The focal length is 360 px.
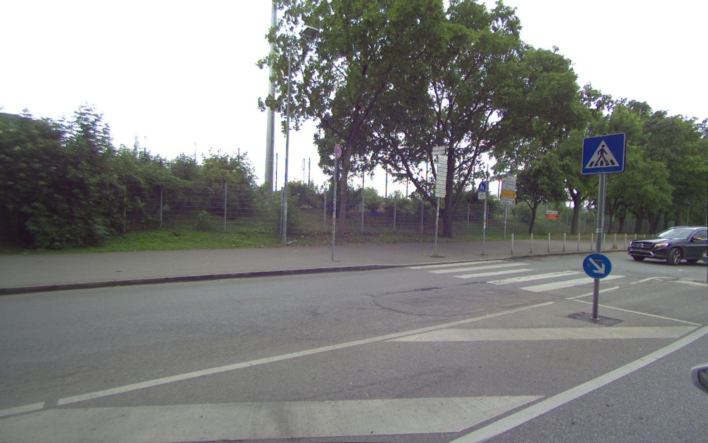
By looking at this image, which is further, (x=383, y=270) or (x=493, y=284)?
(x=383, y=270)

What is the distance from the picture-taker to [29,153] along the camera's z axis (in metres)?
11.1

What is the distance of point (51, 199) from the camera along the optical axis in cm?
1167

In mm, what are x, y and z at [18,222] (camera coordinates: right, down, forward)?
(-11047, -44, 11873)

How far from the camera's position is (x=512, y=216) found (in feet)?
119

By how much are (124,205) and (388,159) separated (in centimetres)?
1391

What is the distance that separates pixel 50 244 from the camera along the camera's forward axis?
11.6m

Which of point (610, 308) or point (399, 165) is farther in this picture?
point (399, 165)

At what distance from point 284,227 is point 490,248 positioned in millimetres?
9852

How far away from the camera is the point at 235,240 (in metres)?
14.8

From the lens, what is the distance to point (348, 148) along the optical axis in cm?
1777

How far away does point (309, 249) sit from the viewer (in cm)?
1417

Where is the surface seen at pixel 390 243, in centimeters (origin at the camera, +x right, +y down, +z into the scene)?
(164, 90, 1761)

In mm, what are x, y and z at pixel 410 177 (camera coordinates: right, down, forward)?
(3488, -2893, 23654)

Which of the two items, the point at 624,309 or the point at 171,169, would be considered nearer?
the point at 624,309

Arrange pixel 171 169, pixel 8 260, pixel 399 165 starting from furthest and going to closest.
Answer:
pixel 399 165, pixel 171 169, pixel 8 260

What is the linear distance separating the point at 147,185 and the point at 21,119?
4.13 meters

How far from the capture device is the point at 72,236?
39.7 feet

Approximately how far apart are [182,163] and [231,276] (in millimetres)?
9329

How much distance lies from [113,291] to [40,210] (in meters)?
7.17

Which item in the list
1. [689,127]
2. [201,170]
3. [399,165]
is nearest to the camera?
[201,170]

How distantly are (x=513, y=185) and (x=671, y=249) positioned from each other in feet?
49.8

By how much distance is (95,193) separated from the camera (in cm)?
1259
